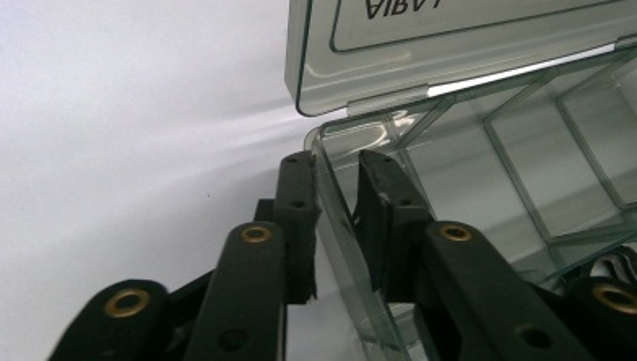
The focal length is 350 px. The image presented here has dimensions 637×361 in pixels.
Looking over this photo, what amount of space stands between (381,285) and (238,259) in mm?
37

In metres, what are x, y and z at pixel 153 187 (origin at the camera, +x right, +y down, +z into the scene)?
(-0.061, 0.003, 0.129)

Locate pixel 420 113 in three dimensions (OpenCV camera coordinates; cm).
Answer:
(3.6, -2.4, 12.6)

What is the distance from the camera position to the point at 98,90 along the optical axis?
0.136 meters

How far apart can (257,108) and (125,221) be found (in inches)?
2.65

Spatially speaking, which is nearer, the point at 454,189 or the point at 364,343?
the point at 364,343

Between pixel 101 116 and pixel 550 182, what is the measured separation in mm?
198

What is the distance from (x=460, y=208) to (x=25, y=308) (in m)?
0.163

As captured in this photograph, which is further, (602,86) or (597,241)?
(602,86)

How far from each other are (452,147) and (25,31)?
18.5cm

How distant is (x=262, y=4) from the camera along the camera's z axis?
16.7 cm

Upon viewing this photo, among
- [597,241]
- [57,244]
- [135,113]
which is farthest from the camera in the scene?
[597,241]

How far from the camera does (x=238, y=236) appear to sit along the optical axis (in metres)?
0.072

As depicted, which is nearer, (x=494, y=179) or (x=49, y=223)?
(x=49, y=223)

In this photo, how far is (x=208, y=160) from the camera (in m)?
0.137

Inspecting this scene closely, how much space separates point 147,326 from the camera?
0.176 feet

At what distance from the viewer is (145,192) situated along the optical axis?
0.128 m

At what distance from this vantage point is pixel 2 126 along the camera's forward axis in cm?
12.4

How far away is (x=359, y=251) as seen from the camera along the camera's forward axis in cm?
9.4

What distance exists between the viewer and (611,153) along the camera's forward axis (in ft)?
0.599

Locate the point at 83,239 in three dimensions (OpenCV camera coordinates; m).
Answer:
(-0.081, 0.020, 0.119)

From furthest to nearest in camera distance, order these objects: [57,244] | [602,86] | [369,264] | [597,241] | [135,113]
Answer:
[602,86] → [597,241] → [135,113] → [57,244] → [369,264]

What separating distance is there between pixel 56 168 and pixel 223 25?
91 mm
